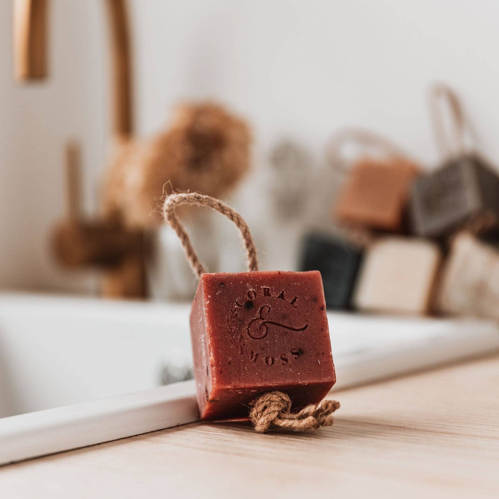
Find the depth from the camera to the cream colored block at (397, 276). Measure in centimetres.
80.5 cm
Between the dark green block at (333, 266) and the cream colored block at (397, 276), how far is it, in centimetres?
6.9 cm
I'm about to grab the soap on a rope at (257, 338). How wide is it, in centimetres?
6.3 cm
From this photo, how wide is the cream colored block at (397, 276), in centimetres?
6.9 cm
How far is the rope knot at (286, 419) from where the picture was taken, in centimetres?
44.0 cm
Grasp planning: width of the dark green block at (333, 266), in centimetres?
5.2 cm
